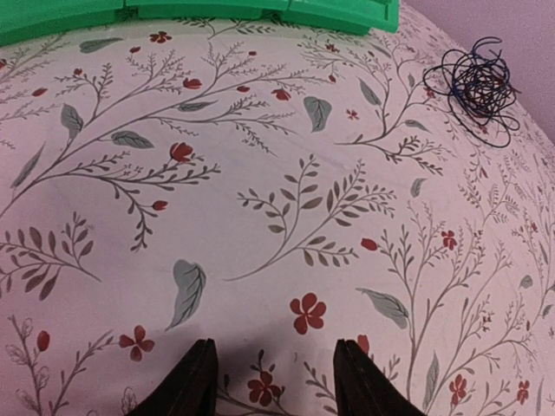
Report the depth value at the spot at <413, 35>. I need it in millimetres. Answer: 328 mm, roughly.
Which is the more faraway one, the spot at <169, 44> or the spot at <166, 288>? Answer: The more distant is the spot at <169, 44>.
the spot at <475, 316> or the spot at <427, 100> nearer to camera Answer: Going with the spot at <475, 316>.
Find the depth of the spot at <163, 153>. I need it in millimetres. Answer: Roughly 133 mm from the viewpoint.
